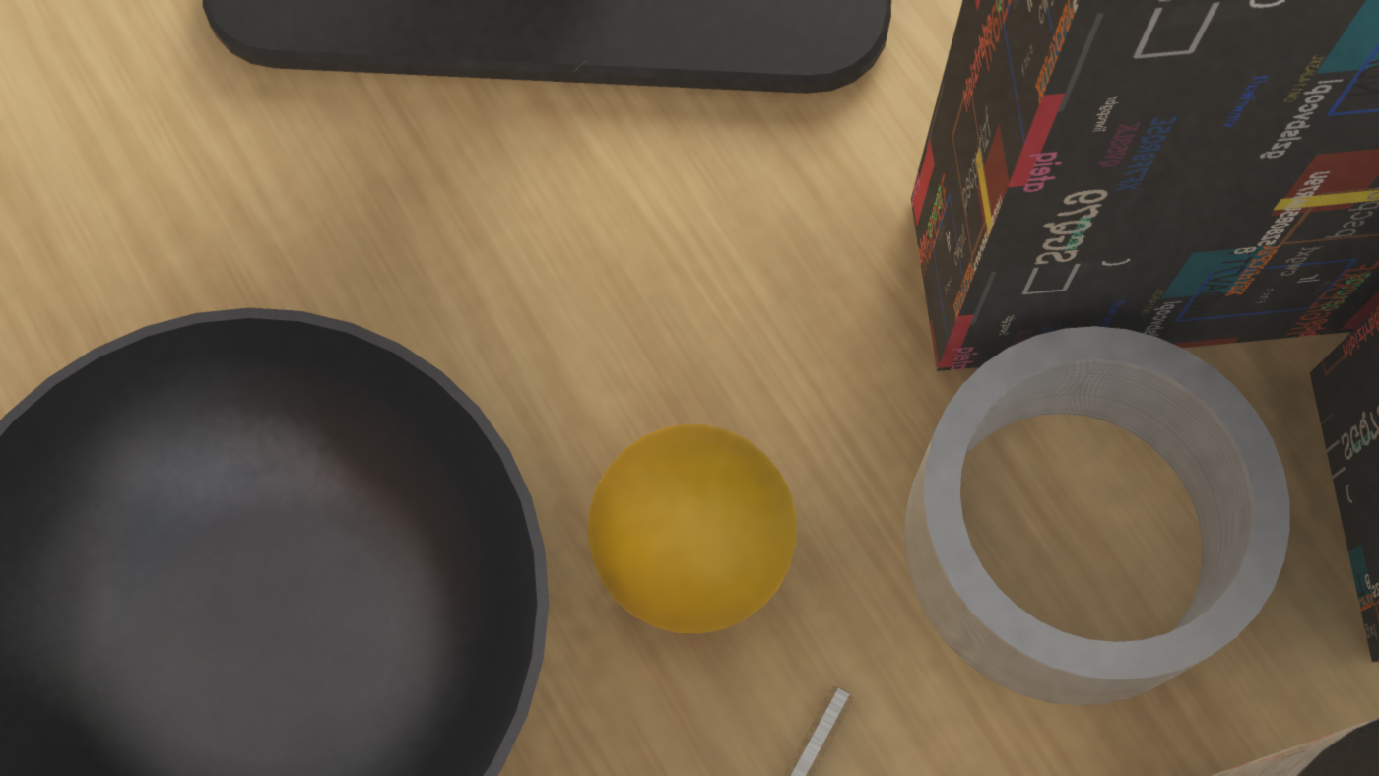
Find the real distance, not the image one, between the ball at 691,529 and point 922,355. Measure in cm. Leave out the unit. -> 11.1
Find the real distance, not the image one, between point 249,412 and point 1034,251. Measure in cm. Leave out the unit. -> 22.3
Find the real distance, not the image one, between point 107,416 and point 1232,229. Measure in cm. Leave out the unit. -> 30.3
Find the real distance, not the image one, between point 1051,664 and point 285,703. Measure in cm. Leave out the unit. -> 20.9
